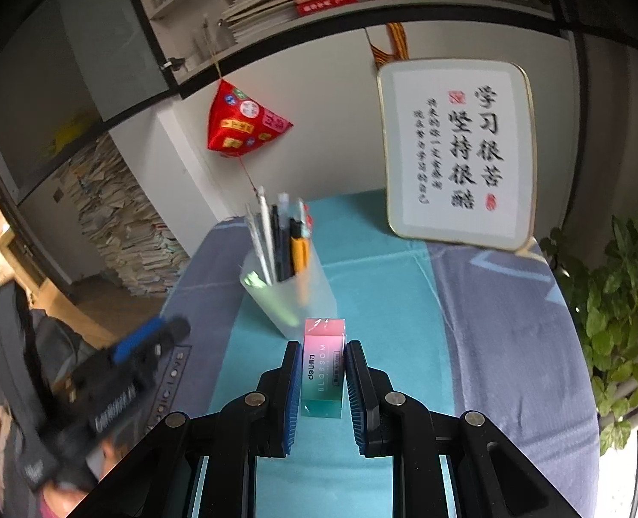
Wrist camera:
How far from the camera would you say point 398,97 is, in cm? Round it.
Around 28 cm

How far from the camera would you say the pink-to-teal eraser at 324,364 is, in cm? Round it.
Around 11 cm

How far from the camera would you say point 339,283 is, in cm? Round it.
Around 32 cm

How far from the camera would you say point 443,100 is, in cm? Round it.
Around 25 cm

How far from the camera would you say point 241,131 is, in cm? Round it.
Around 49 cm

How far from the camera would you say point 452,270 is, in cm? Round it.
Around 28 cm

